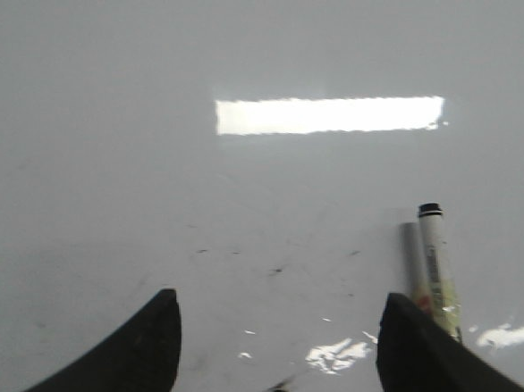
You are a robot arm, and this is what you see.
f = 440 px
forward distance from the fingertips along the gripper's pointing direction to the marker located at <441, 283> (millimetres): 148
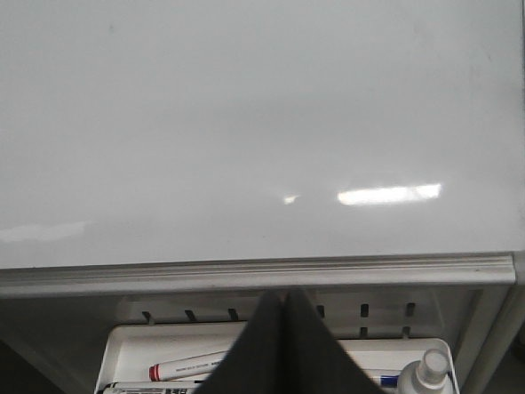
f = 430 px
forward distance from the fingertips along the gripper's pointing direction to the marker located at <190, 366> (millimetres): 214
